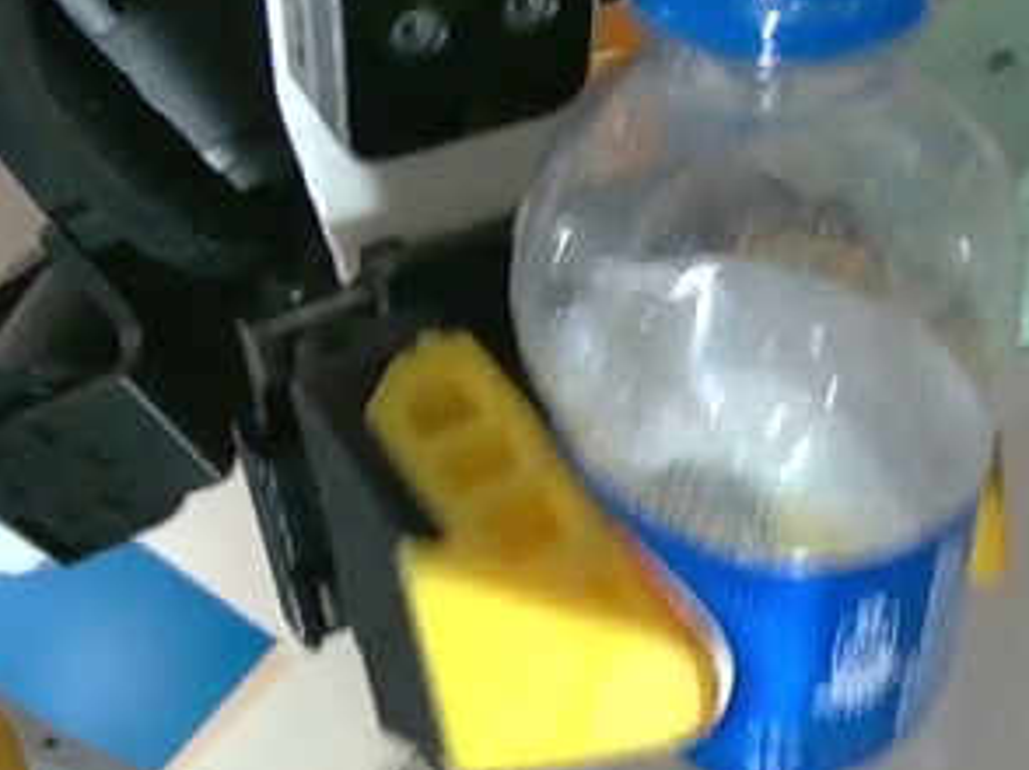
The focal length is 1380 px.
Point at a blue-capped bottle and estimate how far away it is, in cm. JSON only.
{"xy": [764, 246], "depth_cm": 13.9}
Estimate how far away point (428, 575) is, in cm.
16.4
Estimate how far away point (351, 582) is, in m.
0.186
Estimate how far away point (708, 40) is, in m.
0.134
